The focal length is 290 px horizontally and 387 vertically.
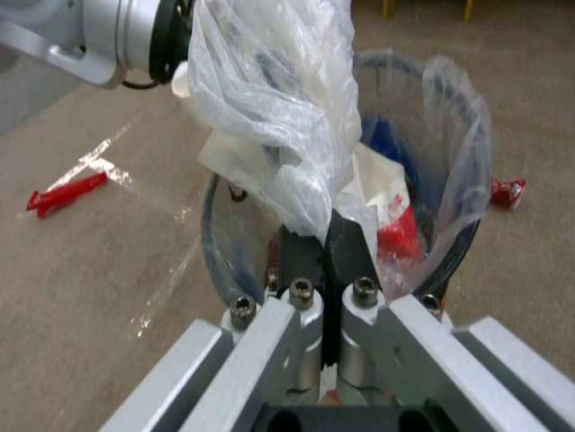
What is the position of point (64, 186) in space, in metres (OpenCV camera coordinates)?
(-0.689, -0.070, 0.897)

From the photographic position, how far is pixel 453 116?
231 mm

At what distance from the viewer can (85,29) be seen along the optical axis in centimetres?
25.6

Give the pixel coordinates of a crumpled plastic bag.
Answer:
(276, 108)

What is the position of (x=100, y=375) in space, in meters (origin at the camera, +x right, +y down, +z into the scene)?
(-0.373, 0.237, 0.579)

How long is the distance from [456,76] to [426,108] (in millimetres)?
29

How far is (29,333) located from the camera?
2.180 feet

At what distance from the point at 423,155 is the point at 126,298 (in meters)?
0.669

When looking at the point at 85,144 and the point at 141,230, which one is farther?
the point at 85,144

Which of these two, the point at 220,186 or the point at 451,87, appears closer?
the point at 451,87

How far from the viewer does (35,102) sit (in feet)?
4.268

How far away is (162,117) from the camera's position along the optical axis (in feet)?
3.660

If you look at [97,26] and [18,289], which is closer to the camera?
[97,26]

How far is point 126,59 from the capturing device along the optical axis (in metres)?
0.274

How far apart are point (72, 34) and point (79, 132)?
1109mm

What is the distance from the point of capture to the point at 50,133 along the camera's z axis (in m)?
1.192

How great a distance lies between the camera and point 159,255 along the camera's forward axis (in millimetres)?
731

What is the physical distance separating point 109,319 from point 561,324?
891 millimetres
